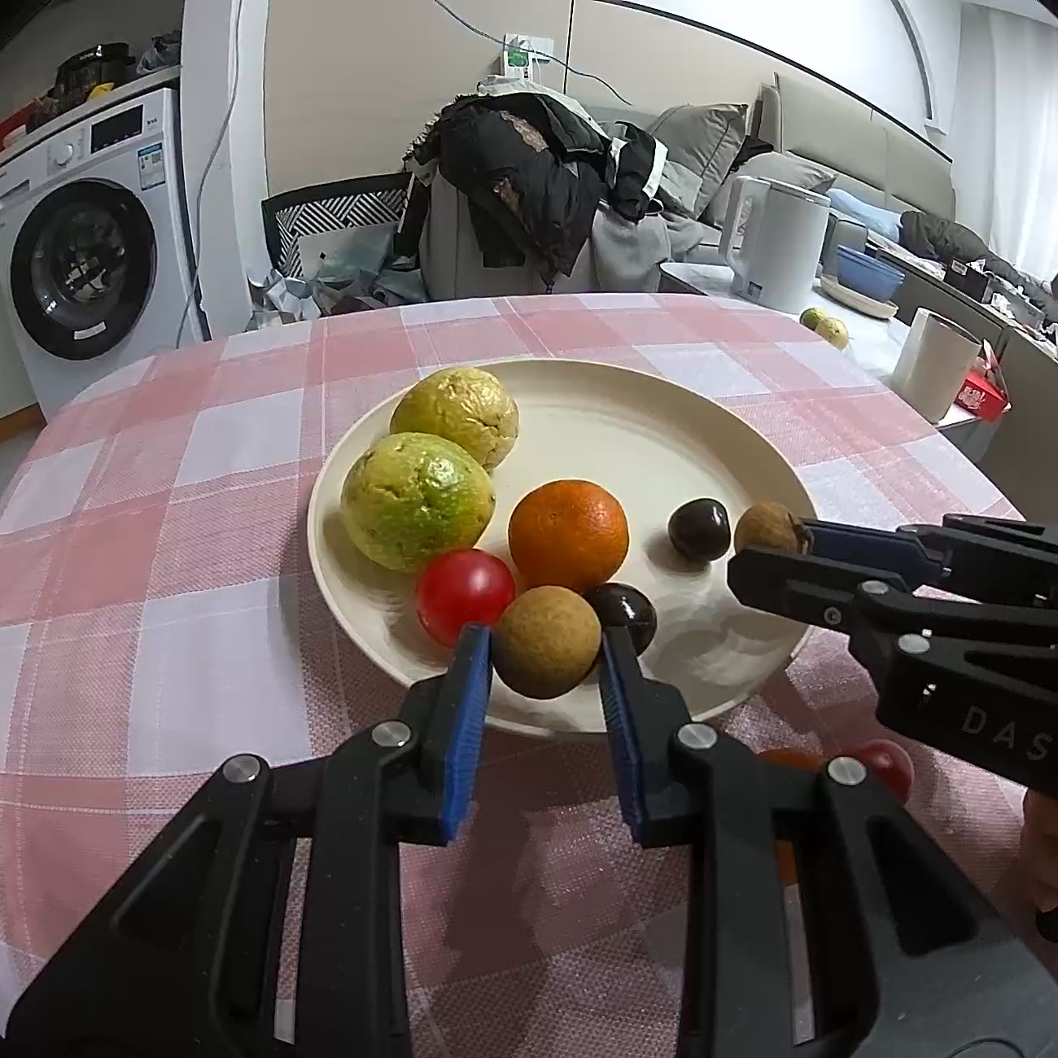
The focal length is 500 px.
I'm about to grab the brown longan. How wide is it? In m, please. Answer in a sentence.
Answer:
The breadth of the brown longan is about 0.025 m.
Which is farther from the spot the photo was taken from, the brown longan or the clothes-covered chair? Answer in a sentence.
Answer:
Comparing the brown longan with the clothes-covered chair, the object at greater depth is the clothes-covered chair.
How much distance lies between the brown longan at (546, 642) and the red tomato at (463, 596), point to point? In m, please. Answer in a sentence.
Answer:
The straight-line distance between the brown longan and the red tomato is 0.038 m.
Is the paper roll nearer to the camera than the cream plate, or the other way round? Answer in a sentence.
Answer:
When the cream plate and the paper roll are compared by distance to the camera, the closer is the cream plate.
